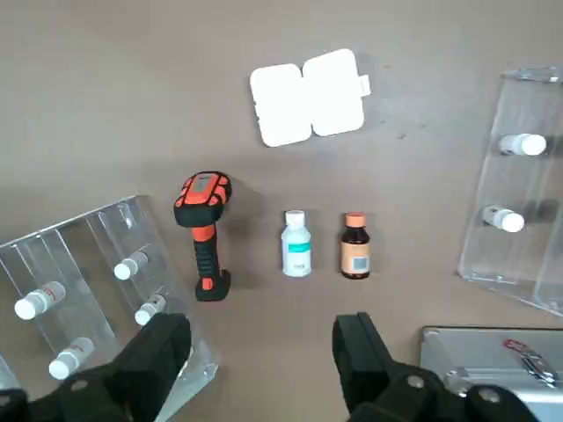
Question: Reading the picture like a line of English text, which of the brown medicine bottle at (x=354, y=267) or the barcode scanner would you reach first?
Answer: the barcode scanner

Question: On the horizontal interval spanning the centers of the barcode scanner and the white bottle at (x=296, y=236), which end, left or right, is the barcode scanner at?
Answer: left

